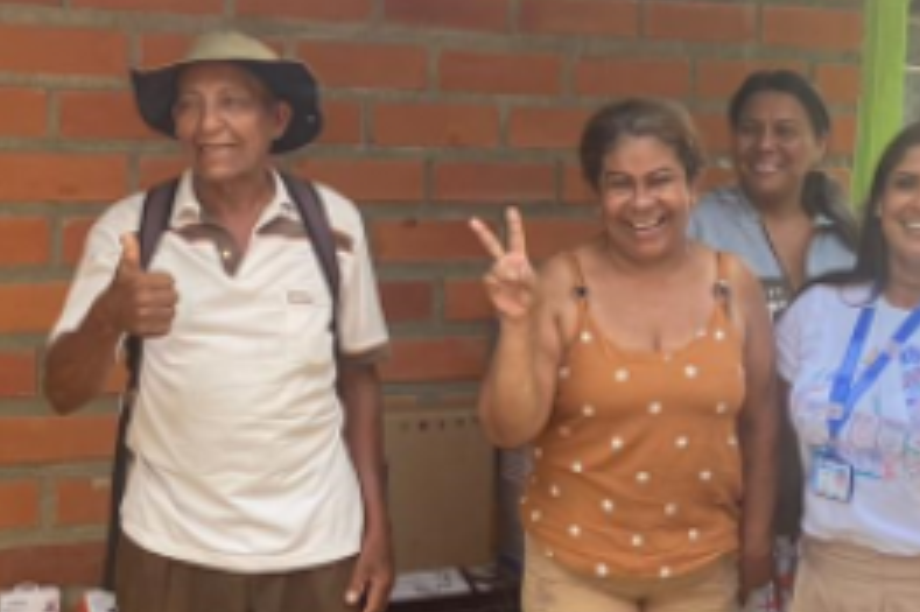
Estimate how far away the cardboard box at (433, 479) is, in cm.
368.0
